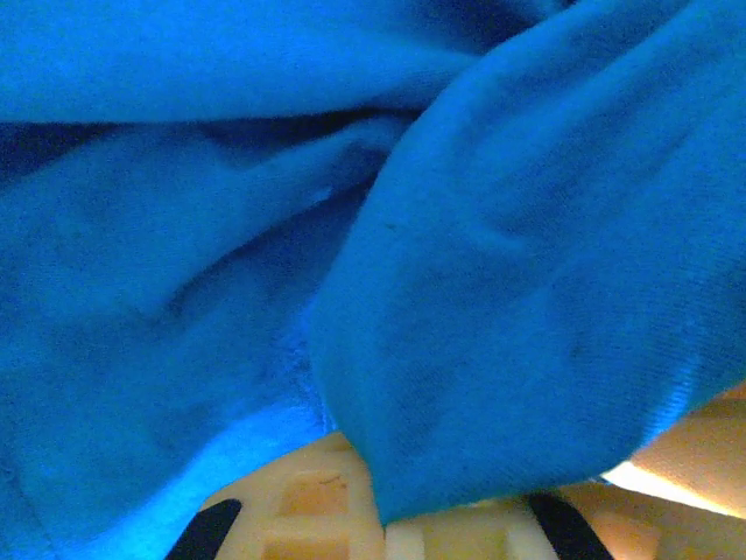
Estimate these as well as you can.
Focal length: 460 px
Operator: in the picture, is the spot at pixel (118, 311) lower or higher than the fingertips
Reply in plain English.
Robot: In the picture, the spot at pixel (118, 311) appears higher than the fingertips.
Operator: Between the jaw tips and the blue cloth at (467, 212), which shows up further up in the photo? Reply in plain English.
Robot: In the photo, the blue cloth at (467, 212) appears further up.
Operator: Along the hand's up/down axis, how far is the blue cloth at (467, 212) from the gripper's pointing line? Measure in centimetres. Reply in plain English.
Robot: 4.9 cm up in the tool frame.
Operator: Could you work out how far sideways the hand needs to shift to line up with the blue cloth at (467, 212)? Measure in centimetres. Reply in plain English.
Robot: 1.3 cm to the right, approximately.
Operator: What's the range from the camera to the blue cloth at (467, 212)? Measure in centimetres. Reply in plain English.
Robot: 7.5 cm, roughly.
